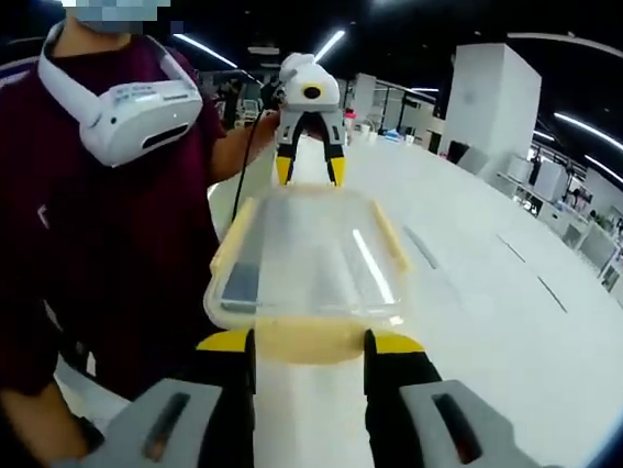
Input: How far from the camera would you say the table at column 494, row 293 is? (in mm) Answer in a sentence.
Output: The depth at the table at column 494, row 293 is 286 mm.
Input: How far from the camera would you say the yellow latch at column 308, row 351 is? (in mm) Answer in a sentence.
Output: The depth at the yellow latch at column 308, row 351 is 121 mm.
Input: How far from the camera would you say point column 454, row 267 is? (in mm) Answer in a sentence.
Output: The depth at point column 454, row 267 is 339 mm.
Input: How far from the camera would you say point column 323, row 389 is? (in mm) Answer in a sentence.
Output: The depth at point column 323, row 389 is 165 mm.
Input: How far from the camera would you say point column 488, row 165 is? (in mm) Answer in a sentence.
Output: The depth at point column 488, row 165 is 2304 mm.
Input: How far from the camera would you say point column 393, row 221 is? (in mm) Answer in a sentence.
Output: The depth at point column 393, row 221 is 456 mm.
